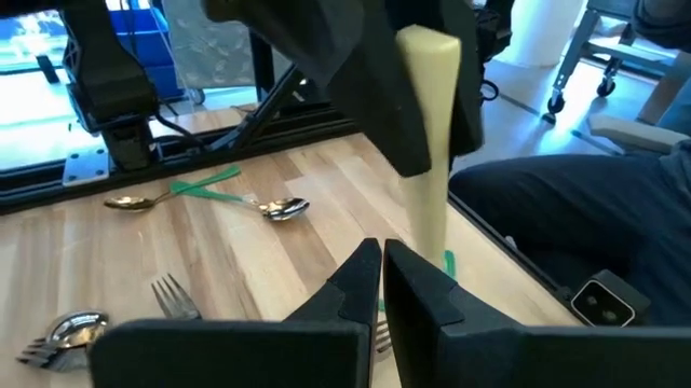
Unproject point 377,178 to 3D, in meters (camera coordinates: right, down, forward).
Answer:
(0.044, -0.030, 0.539)

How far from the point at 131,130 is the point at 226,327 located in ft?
1.675

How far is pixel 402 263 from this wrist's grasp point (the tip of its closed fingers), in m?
0.025

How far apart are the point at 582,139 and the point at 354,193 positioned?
94.88 inches

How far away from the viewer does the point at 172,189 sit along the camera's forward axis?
484mm

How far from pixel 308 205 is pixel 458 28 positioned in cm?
36.4

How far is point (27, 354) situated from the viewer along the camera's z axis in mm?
302

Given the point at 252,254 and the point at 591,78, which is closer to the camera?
the point at 252,254

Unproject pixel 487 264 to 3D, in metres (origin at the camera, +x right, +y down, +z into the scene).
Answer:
(0.166, 0.080, 0.416)

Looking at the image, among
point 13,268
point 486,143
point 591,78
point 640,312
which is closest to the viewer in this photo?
point 640,312

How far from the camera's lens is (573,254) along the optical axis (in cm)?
66.0

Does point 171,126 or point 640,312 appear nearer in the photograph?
point 640,312

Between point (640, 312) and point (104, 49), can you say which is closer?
point (640, 312)

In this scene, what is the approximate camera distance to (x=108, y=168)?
47.7 centimetres

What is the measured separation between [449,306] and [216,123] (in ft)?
2.078

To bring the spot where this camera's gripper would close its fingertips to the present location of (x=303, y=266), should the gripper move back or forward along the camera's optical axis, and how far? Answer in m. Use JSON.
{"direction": "forward", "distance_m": 0.288}

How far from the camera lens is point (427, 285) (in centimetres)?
7.4

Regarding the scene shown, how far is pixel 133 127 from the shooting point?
0.453m

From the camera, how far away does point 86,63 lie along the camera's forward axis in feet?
1.313

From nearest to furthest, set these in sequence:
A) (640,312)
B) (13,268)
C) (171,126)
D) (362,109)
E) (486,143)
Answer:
(362,109)
(640,312)
(13,268)
(171,126)
(486,143)

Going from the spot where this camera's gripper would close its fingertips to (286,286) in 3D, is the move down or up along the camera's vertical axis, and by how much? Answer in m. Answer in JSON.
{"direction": "down", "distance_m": 0.077}

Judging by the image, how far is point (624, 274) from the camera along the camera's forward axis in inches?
23.88

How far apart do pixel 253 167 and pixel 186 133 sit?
0.121 metres

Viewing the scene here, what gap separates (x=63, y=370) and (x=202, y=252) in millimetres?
156

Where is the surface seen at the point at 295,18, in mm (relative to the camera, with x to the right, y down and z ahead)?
(-13, -43, 83)

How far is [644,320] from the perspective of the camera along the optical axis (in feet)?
1.029

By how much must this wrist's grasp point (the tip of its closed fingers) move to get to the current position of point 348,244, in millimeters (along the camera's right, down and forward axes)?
(-11, 38, 321)
